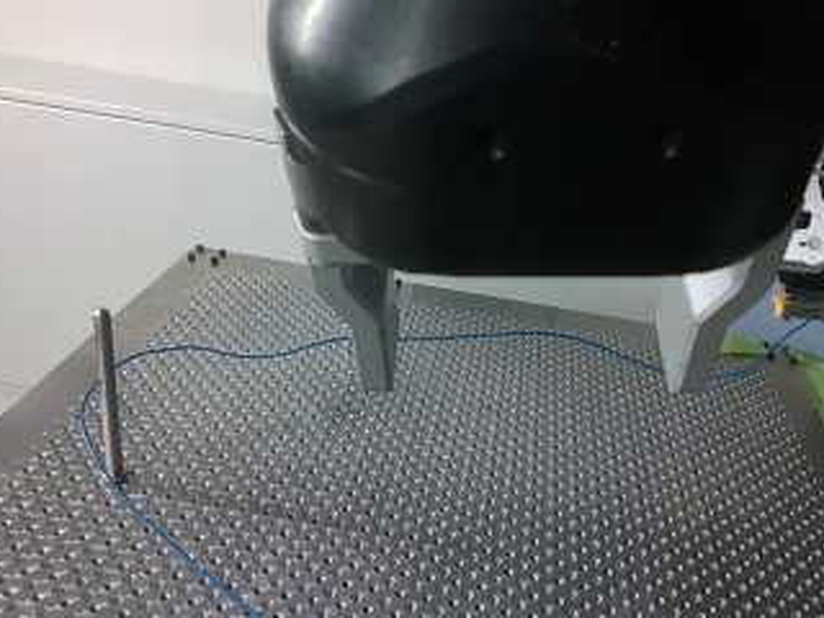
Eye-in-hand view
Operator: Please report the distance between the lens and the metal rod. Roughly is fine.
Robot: about 581 mm
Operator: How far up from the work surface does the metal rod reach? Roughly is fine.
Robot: about 151 mm
